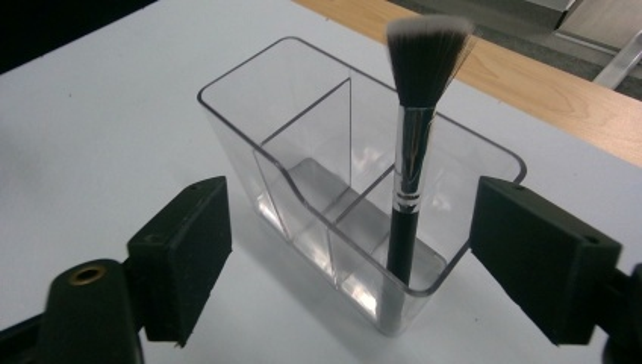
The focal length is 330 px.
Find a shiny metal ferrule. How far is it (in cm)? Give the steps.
Pixel: (415, 117)
Opposite edges: (396, 158), (423, 161)
Span in pixels = √((423 - 396)² + (161 - 158)²) = 27 px
Real span ≈ 1.0 cm
Depth = focal length · real span / span in pixels = 330 · 1.0 / 27 = 12.2 cm
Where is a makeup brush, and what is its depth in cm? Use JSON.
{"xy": [429, 40], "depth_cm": 10.3}
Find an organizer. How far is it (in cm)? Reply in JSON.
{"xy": [333, 160], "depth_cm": 20.3}
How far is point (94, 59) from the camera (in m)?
0.35
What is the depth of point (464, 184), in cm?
14.7
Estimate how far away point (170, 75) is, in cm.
32.4
